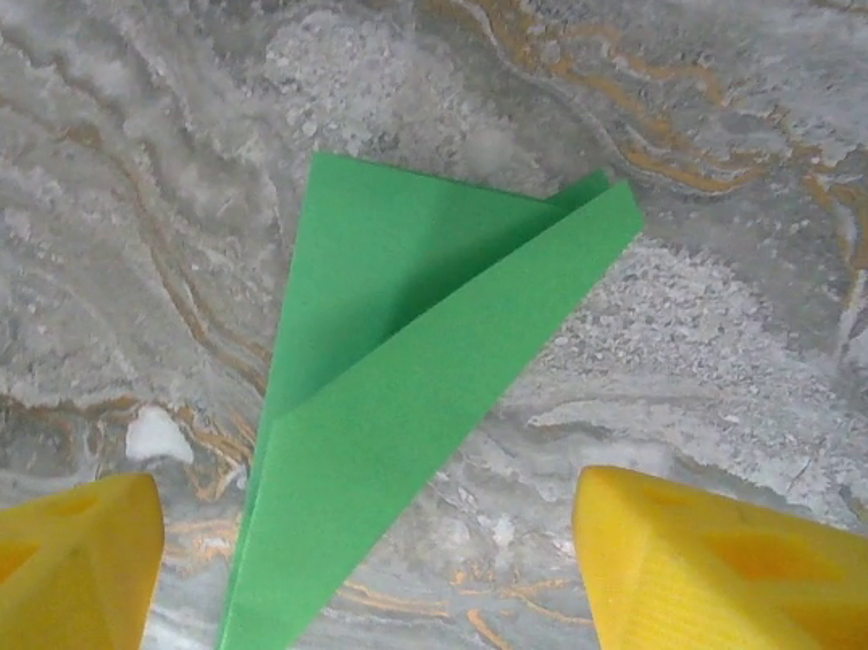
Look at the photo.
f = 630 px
side shift to align with the green paper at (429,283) (mm; positive means right) = +17
gripper approach distance the green paper (mm) = 78
